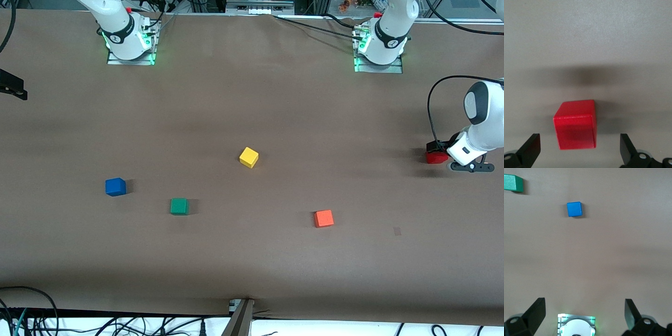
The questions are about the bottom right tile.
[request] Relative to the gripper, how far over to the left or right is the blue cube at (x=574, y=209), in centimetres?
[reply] Best guess: 6.2 cm left.
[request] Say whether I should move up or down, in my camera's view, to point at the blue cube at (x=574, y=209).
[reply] Shift up, then it points at the blue cube at (x=574, y=209).
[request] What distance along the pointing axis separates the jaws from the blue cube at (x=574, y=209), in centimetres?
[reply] Approximately 35.6 cm.
